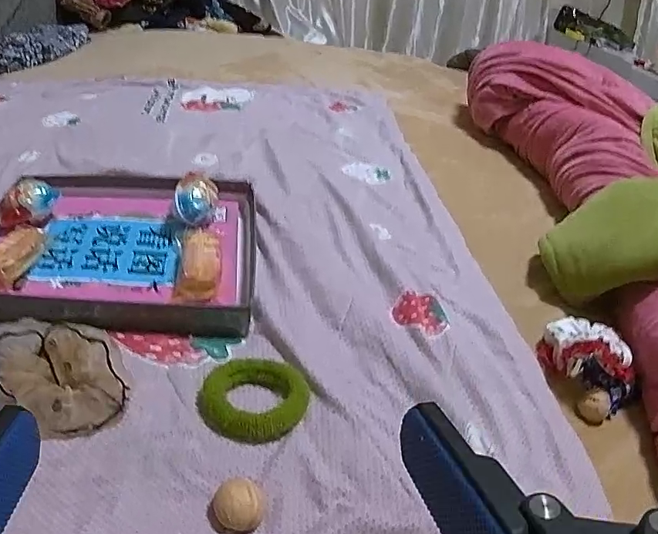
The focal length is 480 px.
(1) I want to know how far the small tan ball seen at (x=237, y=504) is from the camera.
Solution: 254 millimetres
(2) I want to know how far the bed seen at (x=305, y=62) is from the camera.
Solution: 1290 millimetres
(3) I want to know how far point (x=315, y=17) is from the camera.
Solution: 2370 millimetres
